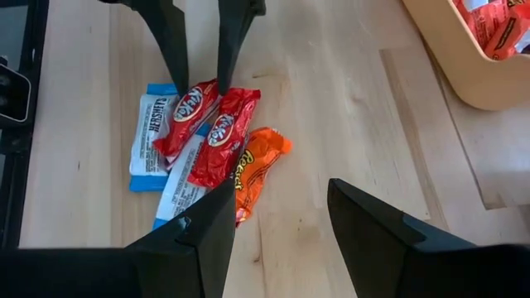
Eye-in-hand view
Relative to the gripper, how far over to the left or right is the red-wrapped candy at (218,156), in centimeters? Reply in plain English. Relative to the jaws, the side-to-side position of the red-wrapped candy at (218,156) is 4.4 cm to the left.
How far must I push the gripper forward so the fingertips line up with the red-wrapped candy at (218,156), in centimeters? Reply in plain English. Looking down the gripper's axis, the fingertips are behind the red-wrapped candy at (218,156) by 9.1 cm.
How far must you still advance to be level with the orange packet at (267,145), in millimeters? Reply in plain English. Ignoring sideways offset, the orange packet at (267,145) is ahead of the fingertips along the approach axis by 97 mm.
